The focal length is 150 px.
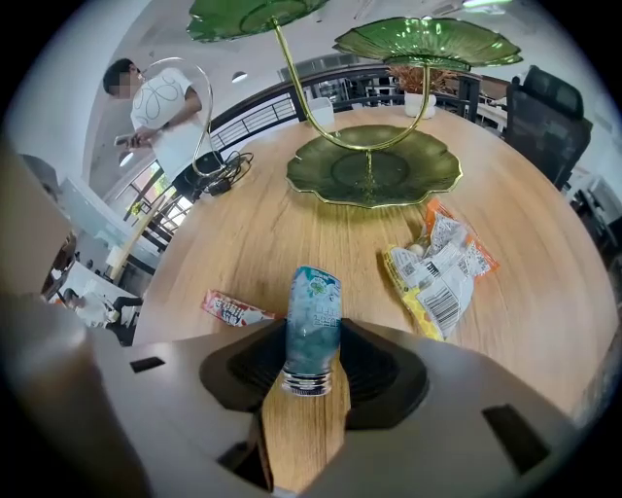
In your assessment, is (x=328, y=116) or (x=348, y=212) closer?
(x=348, y=212)

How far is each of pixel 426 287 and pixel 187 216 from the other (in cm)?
53.6

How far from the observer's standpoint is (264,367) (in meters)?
0.066

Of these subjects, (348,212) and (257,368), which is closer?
(257,368)

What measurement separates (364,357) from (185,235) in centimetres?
40.8

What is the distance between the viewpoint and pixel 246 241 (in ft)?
0.661

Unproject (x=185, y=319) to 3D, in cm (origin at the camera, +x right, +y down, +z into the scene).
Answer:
(-18.0, 10.0, 15.7)

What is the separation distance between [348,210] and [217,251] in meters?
0.207

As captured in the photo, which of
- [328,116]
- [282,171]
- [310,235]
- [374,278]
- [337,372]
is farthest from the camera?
[328,116]

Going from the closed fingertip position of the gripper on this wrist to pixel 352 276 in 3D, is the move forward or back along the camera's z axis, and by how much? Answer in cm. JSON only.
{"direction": "forward", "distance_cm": 2.6}

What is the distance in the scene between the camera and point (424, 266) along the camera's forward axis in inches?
3.36

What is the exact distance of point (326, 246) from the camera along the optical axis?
0.520 feet

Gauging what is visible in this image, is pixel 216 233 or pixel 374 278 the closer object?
pixel 374 278

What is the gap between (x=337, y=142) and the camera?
0.595ft

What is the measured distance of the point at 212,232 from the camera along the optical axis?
24.8cm

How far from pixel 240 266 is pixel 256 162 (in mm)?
367

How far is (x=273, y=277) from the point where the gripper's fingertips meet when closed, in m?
0.064

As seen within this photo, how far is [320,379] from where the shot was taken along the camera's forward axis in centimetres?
7.7

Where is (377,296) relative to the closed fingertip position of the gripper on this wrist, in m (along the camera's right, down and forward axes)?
(0.062, -0.013, 0.010)

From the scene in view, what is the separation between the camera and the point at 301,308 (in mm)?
94

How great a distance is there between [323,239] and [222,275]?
143 mm

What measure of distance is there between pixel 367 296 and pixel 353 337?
4.9 cm

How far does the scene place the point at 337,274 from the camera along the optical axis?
0.451 feet

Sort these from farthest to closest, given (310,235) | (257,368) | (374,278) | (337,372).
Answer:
(310,235), (374,278), (337,372), (257,368)

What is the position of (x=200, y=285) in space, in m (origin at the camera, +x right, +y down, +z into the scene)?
(-0.165, 0.054, 0.182)

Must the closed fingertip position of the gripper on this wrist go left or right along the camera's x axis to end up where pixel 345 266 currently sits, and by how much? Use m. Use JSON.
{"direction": "right", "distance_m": 0.039}

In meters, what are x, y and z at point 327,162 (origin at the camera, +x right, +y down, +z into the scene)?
(0.025, -0.148, 0.232)
